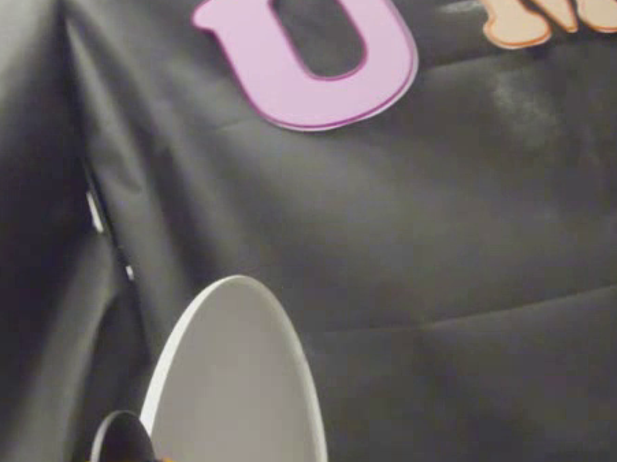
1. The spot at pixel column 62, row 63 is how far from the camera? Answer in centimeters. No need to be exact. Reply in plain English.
The camera sees the spot at pixel column 62, row 63 at a depth of 63 centimeters.
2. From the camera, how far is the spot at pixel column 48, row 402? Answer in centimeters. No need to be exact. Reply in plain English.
The camera is separated from the spot at pixel column 48, row 402 by 42 centimeters.
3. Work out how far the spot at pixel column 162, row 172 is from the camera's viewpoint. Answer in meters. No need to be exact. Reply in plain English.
In camera coordinates, the spot at pixel column 162, row 172 has a depth of 0.63 meters.
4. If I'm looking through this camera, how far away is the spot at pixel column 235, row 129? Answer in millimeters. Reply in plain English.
In camera coordinates, the spot at pixel column 235, row 129 has a depth of 606 millimeters.
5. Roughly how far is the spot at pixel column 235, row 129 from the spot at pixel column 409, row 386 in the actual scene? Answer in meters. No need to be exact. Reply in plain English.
The distance separating the spot at pixel column 235, row 129 and the spot at pixel column 409, row 386 is roughly 0.47 meters.
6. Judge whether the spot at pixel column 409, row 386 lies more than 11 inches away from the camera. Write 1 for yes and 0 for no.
1
